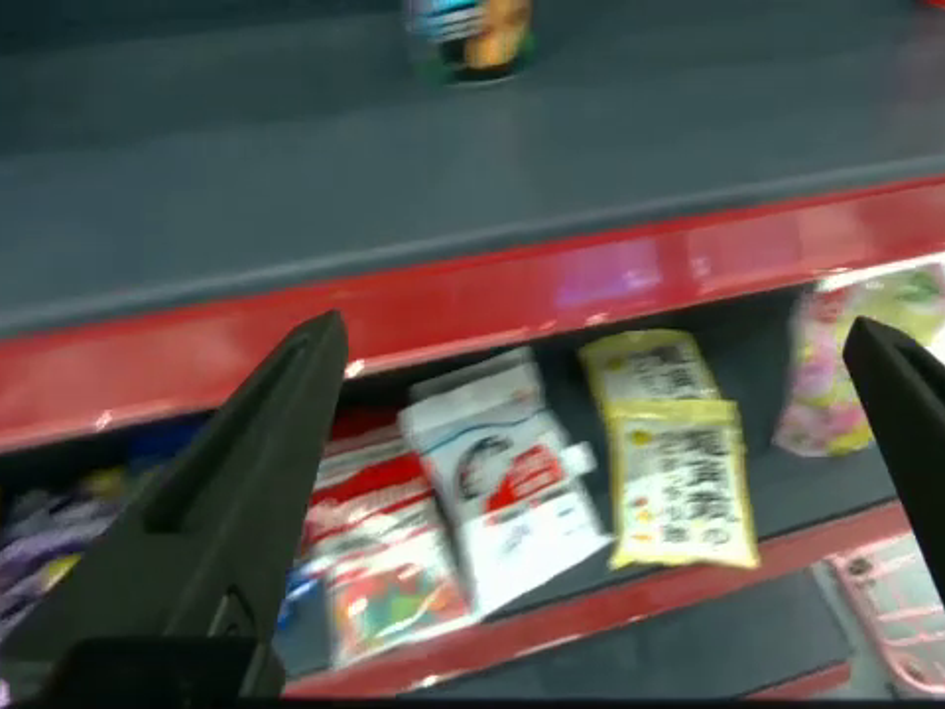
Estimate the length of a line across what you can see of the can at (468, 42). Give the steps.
True span ≈ 7.0 cm
Endpoints: (412, 42), (532, 42)
Span in the image = 532 - 412 = 120 px
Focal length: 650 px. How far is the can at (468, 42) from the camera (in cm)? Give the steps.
Depth = focal length × true span / span in the image = 650 × 7.0 / 120 = 37.9 cm
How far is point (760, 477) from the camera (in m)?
0.666
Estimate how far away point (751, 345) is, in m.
0.783
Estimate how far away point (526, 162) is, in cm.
31.2
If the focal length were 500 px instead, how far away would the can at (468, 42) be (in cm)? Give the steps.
Depth = focal length × true span / span in the image = 500 × 7.0 / 120 = 29.2 cm
